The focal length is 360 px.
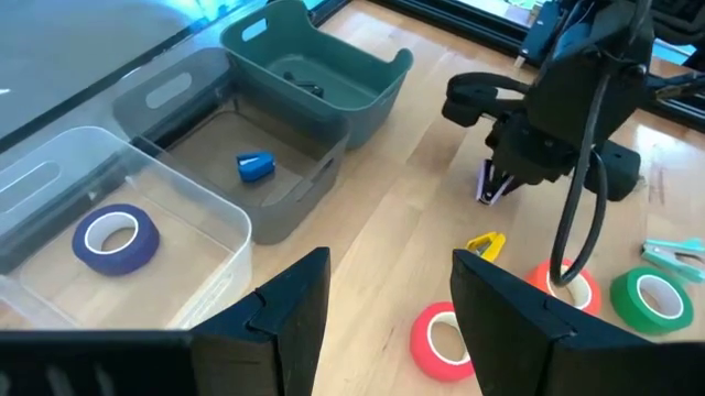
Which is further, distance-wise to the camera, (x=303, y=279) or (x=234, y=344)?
(x=303, y=279)

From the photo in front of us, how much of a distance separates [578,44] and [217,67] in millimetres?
352

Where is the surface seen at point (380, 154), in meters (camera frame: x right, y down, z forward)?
(0.030, -0.057, 0.434)

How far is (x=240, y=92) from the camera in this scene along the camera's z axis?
439 millimetres

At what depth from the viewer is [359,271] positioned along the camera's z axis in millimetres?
347

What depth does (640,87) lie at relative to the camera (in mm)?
212

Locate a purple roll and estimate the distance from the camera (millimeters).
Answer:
[114, 239], 332 millimeters

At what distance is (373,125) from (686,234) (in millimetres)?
390

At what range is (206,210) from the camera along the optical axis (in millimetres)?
328

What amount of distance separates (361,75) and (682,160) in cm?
45.7

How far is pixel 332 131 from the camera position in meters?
0.389

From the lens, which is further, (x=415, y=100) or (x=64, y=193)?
(x=415, y=100)

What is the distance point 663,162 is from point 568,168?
1.018 ft

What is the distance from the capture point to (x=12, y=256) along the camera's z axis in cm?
30.6

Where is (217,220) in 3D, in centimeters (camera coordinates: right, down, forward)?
(-12.8, 1.7, 32.8)

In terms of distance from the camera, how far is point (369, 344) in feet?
1.014

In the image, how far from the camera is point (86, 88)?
161.0 centimetres
